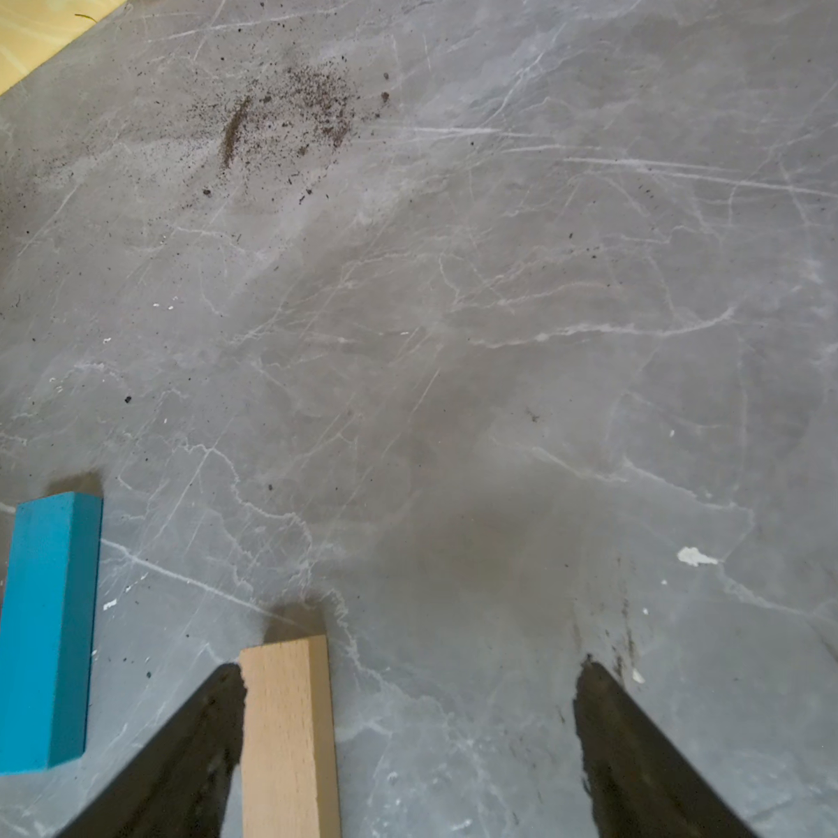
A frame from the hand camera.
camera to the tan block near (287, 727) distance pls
About 5.7 inches
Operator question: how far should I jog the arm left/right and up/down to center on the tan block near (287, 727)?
Left 1.4 inches and down 2.1 inches
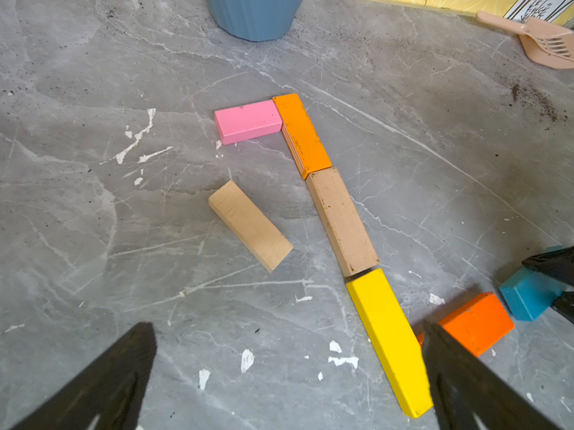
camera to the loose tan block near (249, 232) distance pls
About 8.5 inches
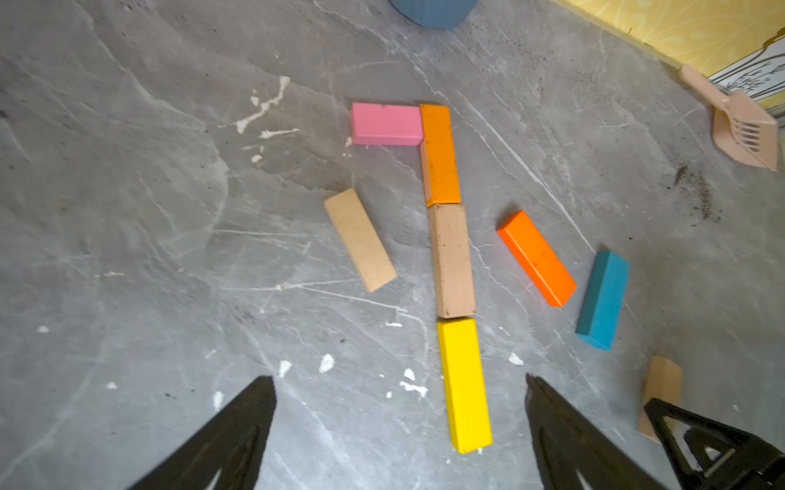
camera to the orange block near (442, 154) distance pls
About 9.6 inches
